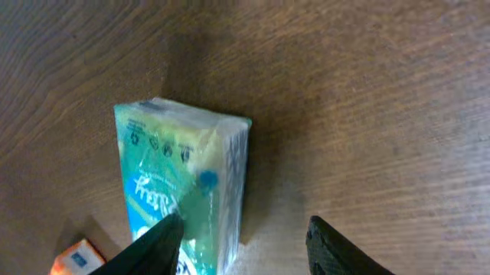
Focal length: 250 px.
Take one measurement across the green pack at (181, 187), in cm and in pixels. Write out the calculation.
Real size ≈ 5.2 cm
Opposite edges: (122, 181), (242, 194)
Size in the image = sqrt((242 - 122)^2 + (194 - 181)^2) = 121 px
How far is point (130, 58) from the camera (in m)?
0.121
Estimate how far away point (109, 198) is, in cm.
16.7
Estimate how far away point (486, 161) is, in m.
0.073
